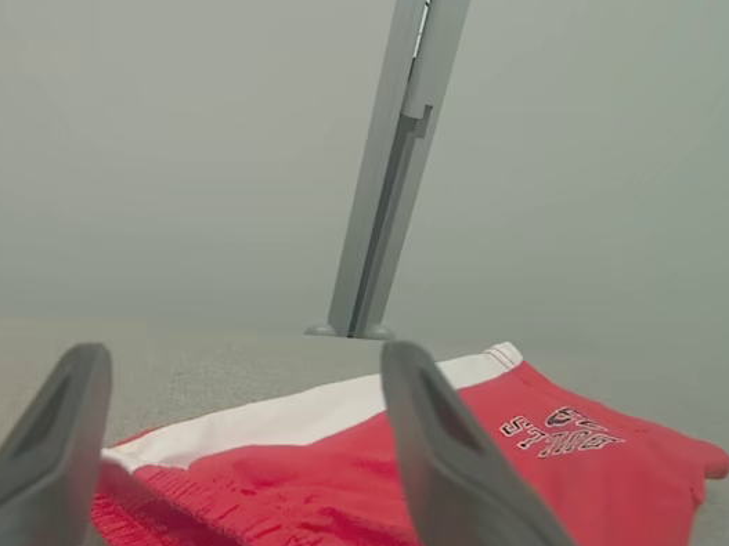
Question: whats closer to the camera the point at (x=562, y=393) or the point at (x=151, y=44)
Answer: The point at (x=562, y=393)

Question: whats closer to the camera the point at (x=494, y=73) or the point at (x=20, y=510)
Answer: The point at (x=20, y=510)

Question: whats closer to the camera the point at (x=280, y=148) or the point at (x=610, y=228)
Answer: The point at (x=280, y=148)

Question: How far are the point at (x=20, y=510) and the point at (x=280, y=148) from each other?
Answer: 63.2 cm

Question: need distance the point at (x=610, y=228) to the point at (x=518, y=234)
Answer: 10.9 cm

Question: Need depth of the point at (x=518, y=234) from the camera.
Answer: 80.0 cm

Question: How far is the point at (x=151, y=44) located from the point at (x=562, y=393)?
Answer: 45.1 cm

